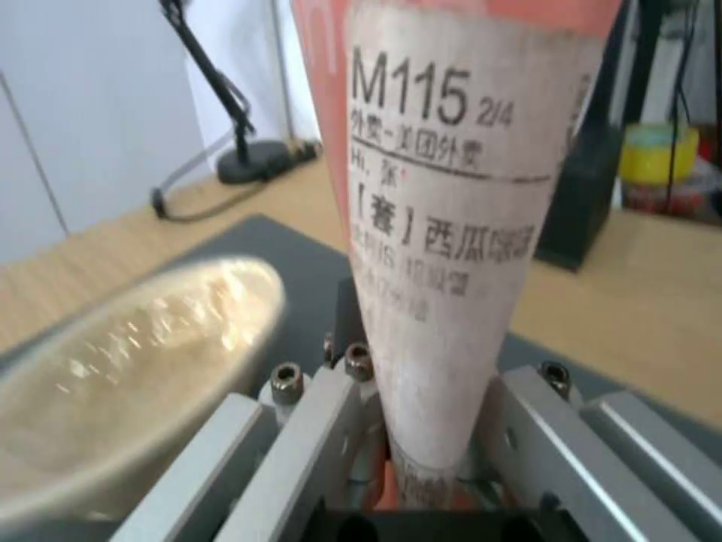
* **the point at x=532, y=324 depth from viewpoint (mm):** 341
* **the point at x=72, y=451 depth (from camera) (mm):** 238
* **measured depth of the point at x=643, y=268 (mm):** 385
* **the point at x=77, y=485 distance from viewpoint (mm):** 187
* **the point at x=85, y=382 or the point at x=278, y=104 in front:** point at x=85, y=382
* **the point at x=56, y=443 distance from lens (mm):** 237
